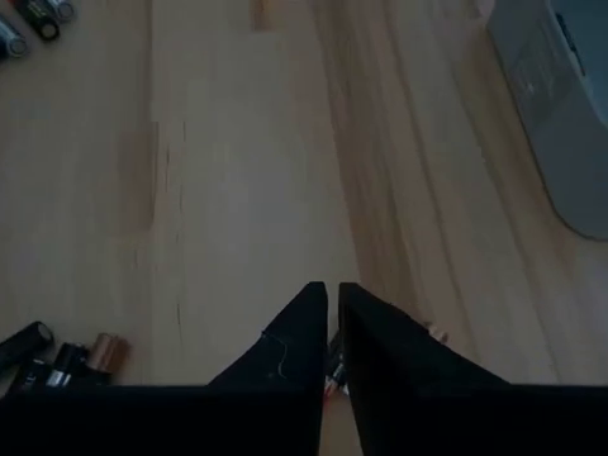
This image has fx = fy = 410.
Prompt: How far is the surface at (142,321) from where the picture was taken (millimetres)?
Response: 208mm

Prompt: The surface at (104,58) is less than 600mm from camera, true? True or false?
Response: true

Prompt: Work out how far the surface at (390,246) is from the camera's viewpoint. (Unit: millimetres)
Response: 226mm

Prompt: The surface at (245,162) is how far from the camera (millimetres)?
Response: 243mm

